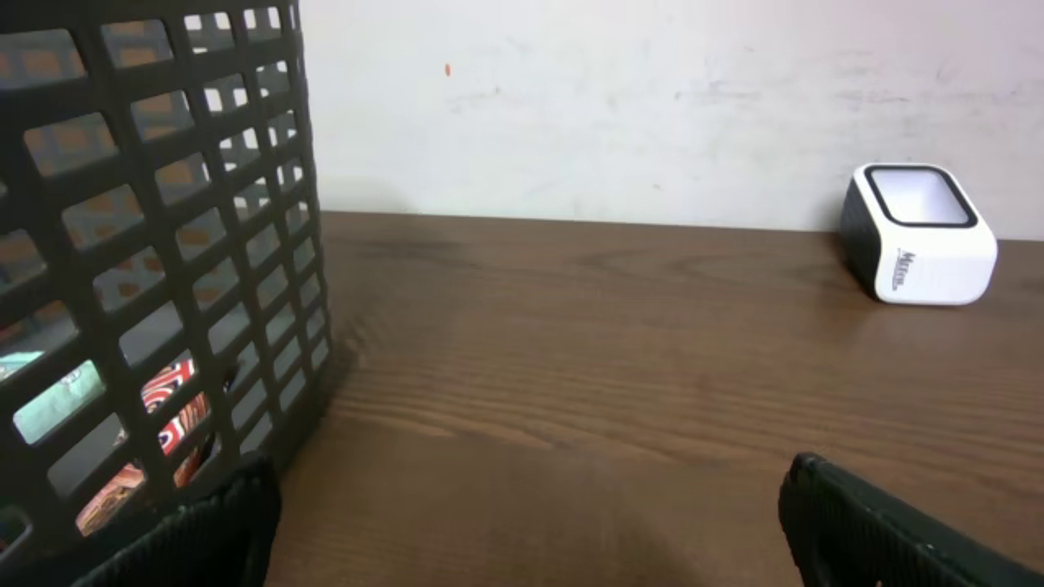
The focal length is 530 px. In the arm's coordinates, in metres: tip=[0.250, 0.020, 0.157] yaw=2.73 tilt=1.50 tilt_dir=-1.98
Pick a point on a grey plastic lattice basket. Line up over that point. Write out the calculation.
Grey plastic lattice basket: pixel (160, 253)
Where the gripper would land: below the picture
Gap right in the picture ≈ -0.128 m
Gap up in the picture ≈ 0.100 m
Picture right, in the arm's axes = (cos(yaw), sin(yaw)) = (cos(2.73), sin(2.73)) = (-0.916, 0.400)
Picture up, in the arm's axes = (-sin(yaw), cos(yaw)) = (-0.400, -0.916)
Move = gap right × picture right + gap up × picture up = -0.128 × (-0.916, 0.400) + 0.100 × (-0.400, -0.916) = (0.077, -0.143) m
Target = tip + move = (0.250, 0.020) + (0.077, -0.143) = (0.327, -0.123) m
Length of the move = √(0.077² + (-0.143)²) = 0.162 m
Lined up already (within 0.02 m)? 0.162 ≥ 0.02, so no
